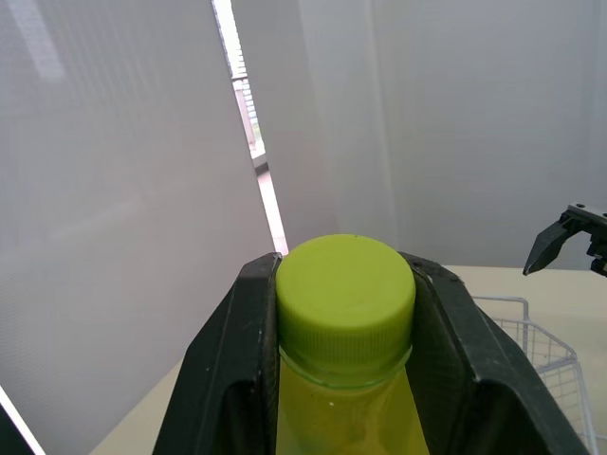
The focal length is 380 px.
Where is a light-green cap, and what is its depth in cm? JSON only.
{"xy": [344, 286], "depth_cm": 7.9}
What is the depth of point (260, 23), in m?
0.86
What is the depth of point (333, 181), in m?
0.94
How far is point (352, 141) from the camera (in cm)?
89.9
